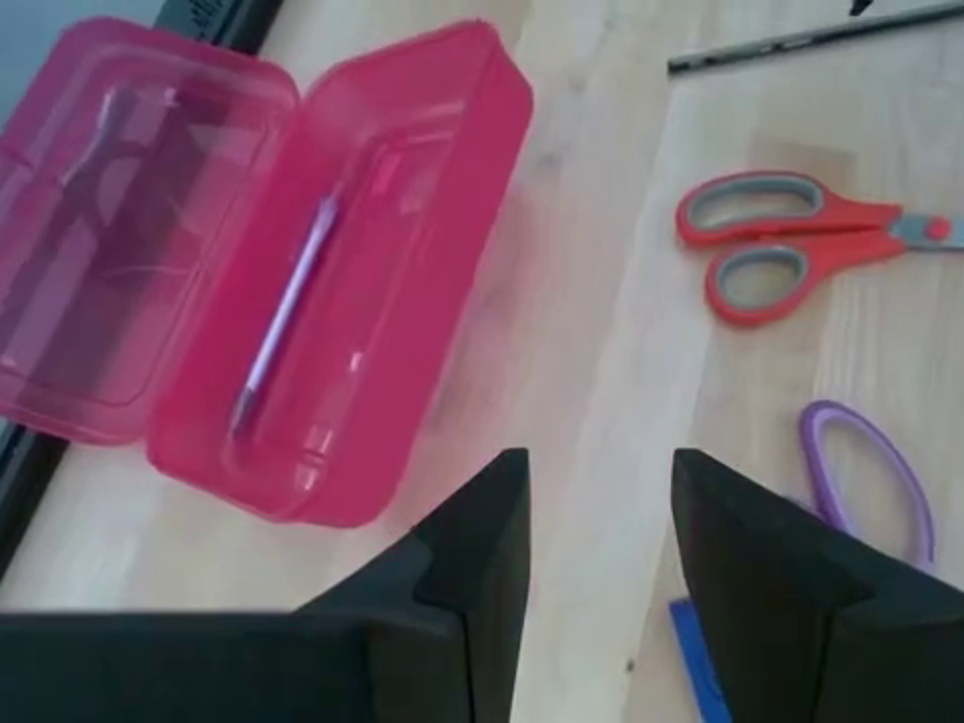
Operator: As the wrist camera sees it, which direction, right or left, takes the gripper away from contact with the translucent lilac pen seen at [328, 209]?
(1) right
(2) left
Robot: (1)
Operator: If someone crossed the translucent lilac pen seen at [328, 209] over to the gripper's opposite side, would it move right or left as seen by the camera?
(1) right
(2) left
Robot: (1)
